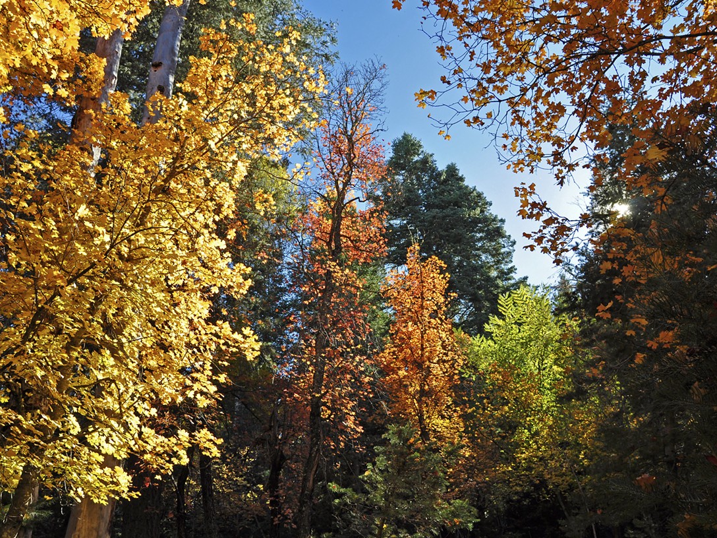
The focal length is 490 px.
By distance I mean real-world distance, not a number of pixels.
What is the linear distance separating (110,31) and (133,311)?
9.18 feet

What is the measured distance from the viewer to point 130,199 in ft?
17.4

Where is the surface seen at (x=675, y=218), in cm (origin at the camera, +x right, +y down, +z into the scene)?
(238, -38, 371)

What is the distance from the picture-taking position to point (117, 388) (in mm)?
5076

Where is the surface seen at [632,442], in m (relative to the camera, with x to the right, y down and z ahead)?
(5.23, 3.31, 9.43)

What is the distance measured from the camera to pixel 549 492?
20.3 meters

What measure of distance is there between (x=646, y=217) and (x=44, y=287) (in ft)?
34.8

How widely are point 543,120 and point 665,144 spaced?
5.78 ft

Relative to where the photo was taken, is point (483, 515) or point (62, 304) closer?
point (62, 304)

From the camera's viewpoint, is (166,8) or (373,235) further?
(373,235)

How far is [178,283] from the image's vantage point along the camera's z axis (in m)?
6.05

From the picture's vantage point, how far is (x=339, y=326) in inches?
429

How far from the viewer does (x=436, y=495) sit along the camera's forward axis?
10735 millimetres

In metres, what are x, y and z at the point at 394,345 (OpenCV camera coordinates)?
(1.25, 2.69, 17.21)

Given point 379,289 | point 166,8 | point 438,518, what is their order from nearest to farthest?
1. point 166,8
2. point 438,518
3. point 379,289

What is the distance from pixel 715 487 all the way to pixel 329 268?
8.03m

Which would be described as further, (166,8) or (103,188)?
(166,8)

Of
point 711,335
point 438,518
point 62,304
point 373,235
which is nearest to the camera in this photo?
point 711,335

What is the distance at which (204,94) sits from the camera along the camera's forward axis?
7.06 metres

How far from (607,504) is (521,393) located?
570 centimetres

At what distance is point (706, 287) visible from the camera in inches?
131

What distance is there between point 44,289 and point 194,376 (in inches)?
91.7

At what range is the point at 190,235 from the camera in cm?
597
